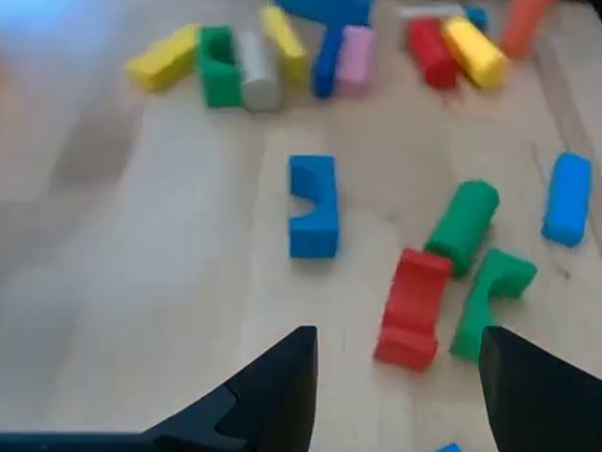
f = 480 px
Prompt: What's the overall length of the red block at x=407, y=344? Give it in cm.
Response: 6.4 cm

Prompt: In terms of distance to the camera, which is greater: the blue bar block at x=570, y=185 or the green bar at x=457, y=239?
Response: the blue bar block

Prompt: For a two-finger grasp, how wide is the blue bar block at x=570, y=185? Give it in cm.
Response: 2.7 cm

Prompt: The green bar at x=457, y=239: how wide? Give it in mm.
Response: 28 mm

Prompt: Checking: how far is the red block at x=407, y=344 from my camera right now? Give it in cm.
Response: 24.5 cm

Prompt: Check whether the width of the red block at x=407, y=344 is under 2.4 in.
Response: yes

